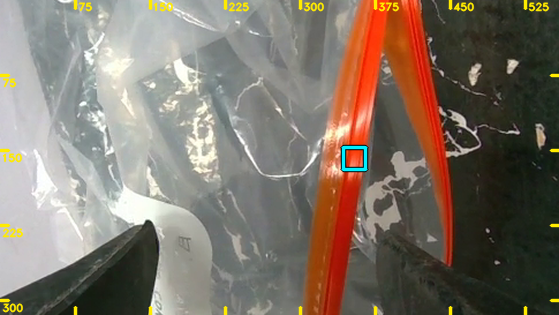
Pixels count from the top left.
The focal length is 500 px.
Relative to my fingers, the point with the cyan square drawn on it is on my right.
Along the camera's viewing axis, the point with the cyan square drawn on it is 4.9 in out.
